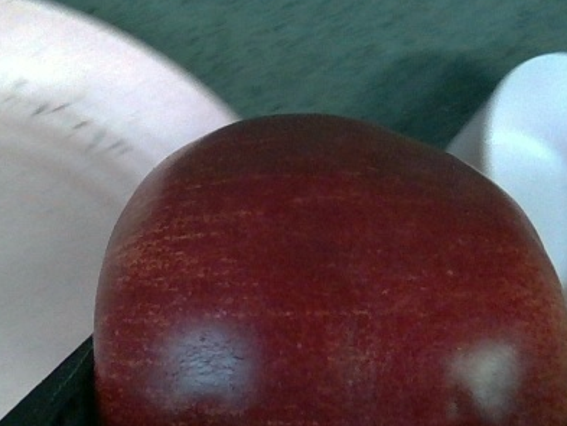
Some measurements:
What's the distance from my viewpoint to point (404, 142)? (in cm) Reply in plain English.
9.1cm, roughly.
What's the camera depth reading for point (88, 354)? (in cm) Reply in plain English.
That's 8.7cm.
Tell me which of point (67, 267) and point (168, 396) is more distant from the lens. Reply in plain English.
That's point (67, 267).
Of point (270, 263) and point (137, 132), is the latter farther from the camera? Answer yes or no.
yes
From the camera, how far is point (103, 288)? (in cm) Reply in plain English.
Maybe 8.4cm.
